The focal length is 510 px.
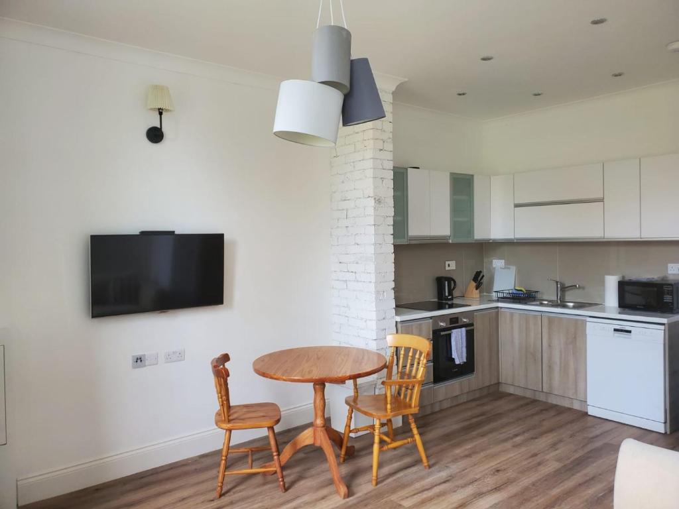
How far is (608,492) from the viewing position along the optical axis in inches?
125

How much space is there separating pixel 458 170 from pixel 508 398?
2535mm

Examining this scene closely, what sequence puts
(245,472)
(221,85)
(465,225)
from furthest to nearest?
(465,225) > (221,85) > (245,472)

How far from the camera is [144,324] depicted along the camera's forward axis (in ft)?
11.9

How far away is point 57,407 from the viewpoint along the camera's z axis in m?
3.29

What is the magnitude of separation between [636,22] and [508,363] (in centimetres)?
324

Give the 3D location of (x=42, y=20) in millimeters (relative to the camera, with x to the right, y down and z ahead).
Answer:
(-1815, -1426, 3098)

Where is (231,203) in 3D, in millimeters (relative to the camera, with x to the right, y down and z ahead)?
(-861, -408, 4031)

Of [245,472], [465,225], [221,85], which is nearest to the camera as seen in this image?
[245,472]

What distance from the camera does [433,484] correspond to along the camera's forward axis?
3.32 metres

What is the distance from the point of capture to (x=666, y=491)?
1696mm

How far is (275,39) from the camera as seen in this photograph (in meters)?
3.44

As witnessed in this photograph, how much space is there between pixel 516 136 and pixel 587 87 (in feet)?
3.68

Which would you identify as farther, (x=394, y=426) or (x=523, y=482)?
(x=394, y=426)

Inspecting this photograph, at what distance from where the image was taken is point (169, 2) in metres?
2.88

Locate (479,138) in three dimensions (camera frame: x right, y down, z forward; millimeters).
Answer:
(1669, -1391, 6070)

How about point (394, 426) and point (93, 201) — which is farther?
point (394, 426)

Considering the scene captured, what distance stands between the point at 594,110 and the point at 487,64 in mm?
1761

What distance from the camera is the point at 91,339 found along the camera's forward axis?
3.42 metres

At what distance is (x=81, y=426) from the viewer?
3.37 meters

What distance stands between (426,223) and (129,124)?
2.77m

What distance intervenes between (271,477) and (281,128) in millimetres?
2577

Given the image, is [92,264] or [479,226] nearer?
[92,264]
